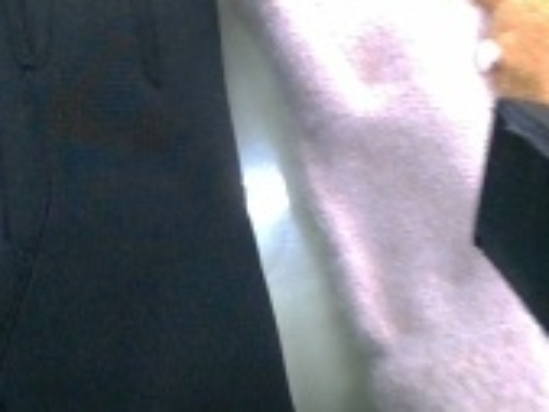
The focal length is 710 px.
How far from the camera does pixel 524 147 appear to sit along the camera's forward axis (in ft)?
0.31

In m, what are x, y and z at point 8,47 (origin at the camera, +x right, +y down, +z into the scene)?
(-0.059, -0.035, 0.150)

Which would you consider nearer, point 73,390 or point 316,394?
point 73,390

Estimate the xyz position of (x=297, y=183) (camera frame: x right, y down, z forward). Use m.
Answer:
(0.005, -0.006, 0.170)

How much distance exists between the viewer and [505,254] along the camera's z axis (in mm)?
100

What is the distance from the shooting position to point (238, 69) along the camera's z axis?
0.571ft

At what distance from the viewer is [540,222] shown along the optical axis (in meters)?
0.09

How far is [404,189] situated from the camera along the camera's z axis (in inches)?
5.44

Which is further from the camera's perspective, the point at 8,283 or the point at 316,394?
the point at 316,394

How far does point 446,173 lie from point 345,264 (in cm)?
2.8

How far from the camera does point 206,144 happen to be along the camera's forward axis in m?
0.15

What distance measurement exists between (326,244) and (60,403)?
6.2 cm

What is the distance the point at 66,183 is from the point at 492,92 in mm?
85

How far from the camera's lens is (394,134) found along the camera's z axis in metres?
0.14

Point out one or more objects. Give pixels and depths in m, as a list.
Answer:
- pale pink glove [420, 257]: 0.138 m
- black glove [63, 222]: 0.140 m

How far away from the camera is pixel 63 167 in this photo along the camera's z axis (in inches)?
5.62

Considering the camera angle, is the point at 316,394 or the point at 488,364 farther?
the point at 316,394
